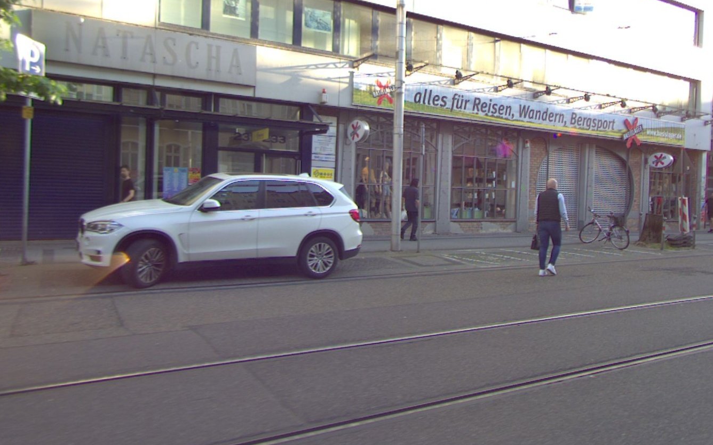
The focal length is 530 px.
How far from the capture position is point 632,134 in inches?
855

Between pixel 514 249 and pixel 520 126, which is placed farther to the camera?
pixel 520 126

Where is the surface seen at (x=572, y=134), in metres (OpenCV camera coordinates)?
(8.53, -3.39, 20.85)

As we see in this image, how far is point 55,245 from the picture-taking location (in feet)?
34.6

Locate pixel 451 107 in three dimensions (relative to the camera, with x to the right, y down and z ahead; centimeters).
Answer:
(307, -358, 1685)

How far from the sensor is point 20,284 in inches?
287

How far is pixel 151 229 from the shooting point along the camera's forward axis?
27.1ft

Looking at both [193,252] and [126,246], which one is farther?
[193,252]

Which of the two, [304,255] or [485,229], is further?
[485,229]

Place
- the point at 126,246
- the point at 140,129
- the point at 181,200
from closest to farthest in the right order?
1. the point at 126,246
2. the point at 181,200
3. the point at 140,129

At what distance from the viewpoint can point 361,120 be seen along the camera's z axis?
14666mm

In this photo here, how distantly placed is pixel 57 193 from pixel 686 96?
25983 millimetres

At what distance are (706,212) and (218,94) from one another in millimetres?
22002

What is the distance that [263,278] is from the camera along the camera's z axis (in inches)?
339

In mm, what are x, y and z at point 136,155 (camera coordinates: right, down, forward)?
(-5408, -1569, 12704)

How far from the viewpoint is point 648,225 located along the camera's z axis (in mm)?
16470

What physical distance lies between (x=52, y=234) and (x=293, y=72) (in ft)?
23.0

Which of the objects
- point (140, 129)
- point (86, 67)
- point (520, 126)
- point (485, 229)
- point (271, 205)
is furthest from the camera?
point (520, 126)

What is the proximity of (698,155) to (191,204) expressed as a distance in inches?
990

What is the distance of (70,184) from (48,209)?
2.29 ft

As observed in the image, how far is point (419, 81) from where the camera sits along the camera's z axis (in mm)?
16057

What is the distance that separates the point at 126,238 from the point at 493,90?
530 inches

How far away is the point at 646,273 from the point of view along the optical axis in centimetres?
998
